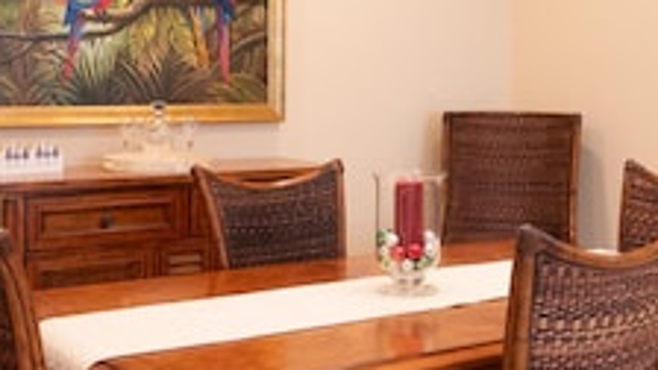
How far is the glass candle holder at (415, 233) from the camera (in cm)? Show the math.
Edges: (412, 172), (407, 295)
Real size ≈ 30.7 cm
Size in the image = √((412 − 407)² + (295 − 172)²) = 123 px
Focal length ≈ 1090 px
Depth = focal length × real size ÷ size in the image = 1090 × 30.7 ÷ 123 = 272.1 cm
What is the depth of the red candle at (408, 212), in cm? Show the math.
Edges: (409, 178), (408, 245)
Real size ≈ 16.8 cm
Size in the image = √((409 − 408)² + (245 − 178)²) = 67 px
Depth = focal length × real size ÷ size in the image = 1090 × 16.8 ÷ 67 = 273.3 cm
